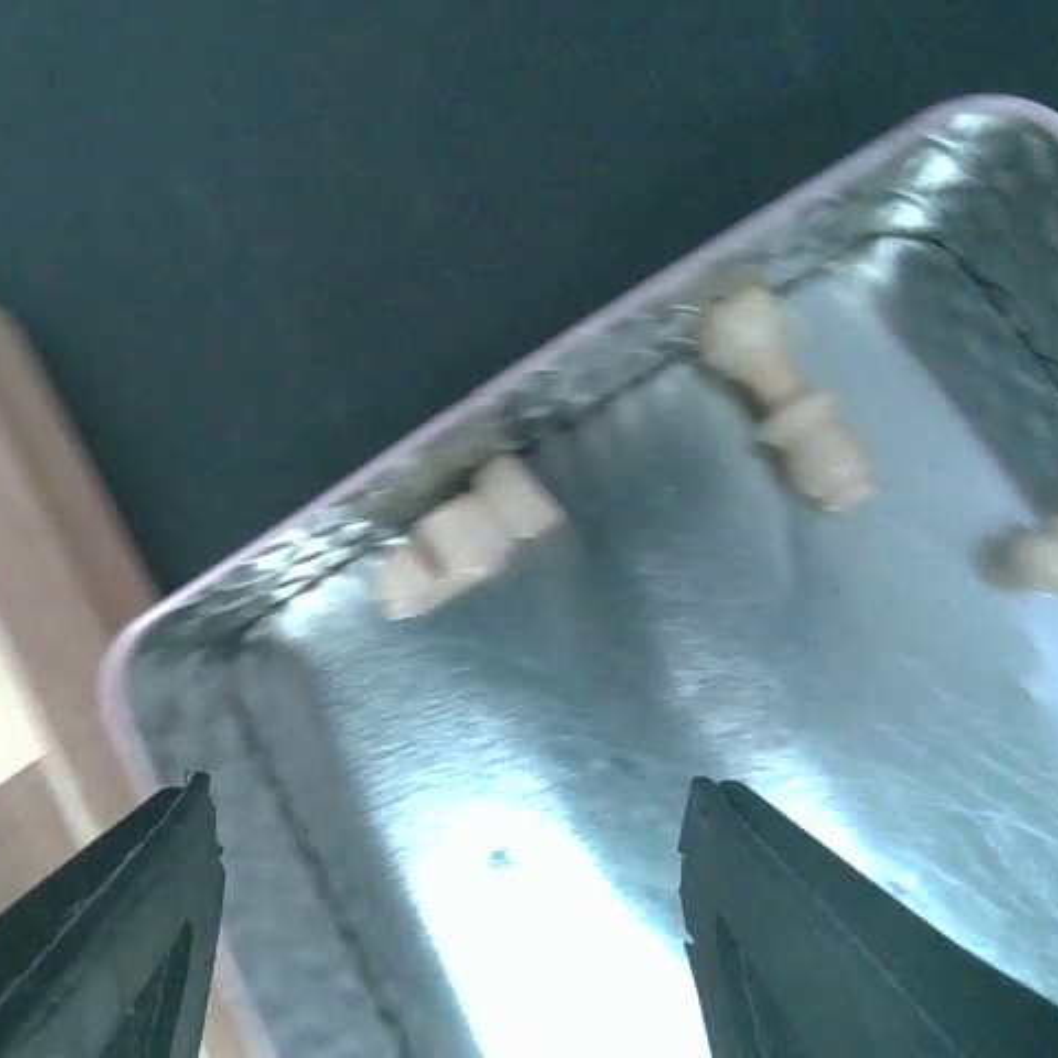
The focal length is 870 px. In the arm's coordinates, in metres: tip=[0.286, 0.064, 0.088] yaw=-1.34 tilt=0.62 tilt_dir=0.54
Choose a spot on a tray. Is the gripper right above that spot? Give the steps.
Tray: pixel (450, 787)
Where the gripper would land: (533, 749)
Gap right in the image ≈ -0.017 m
Gap up in the image ≈ -0.008 m
Image right, in the arm's axes = (cos(yaw), sin(yaw)) = (cos(-1.34), sin(-1.34)) = (0.229, -0.973)
Image up, in the arm's axes = (-sin(yaw), cos(yaw)) = (0.973, 0.229)
Move = gap right * image right + gap up * image up = -0.017 * (0.229, -0.973) + (-0.008) * (0.973, 0.229) = (-0.012, 0.015) m
Target = tip + move = (0.286, 0.064) + (-0.012, 0.015) = (0.274, 0.079) m
Length of the move = sqrt((-0.012)^2 + 0.015^2) = 0.019 m
Lined up (within 0.02 m)? 0.019 < 0.02, so yes
